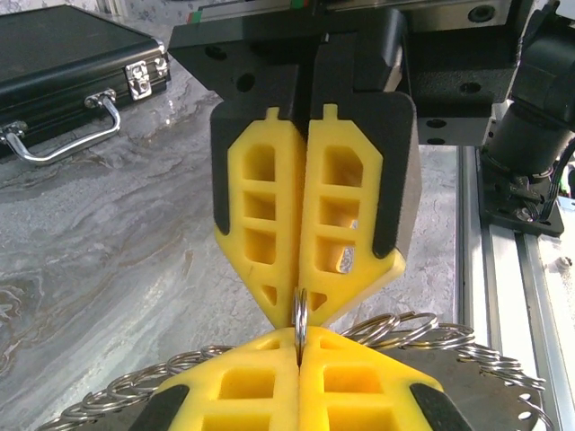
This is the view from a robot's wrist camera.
Prompt: Tell me the distance from the camera to pixel x=66, y=179. Answer in a sentence.
Response: The distance from the camera to pixel x=66, y=179 is 32.3 cm.

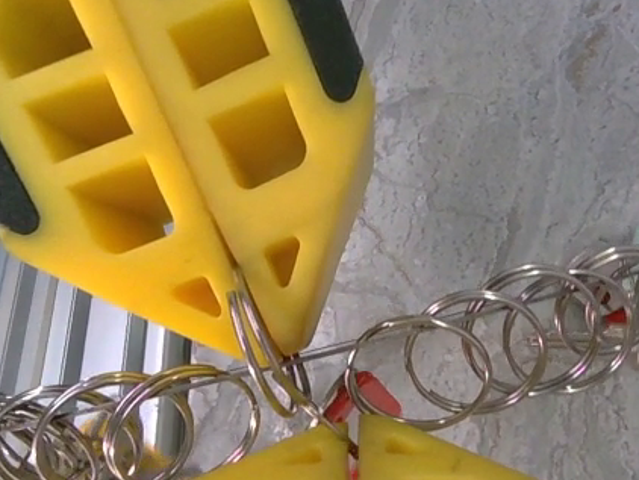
Prompt: Tell me the distance from the camera to pixel x=271, y=134. Answer in a sentence.
Response: The distance from the camera to pixel x=271, y=134 is 8.2 cm.

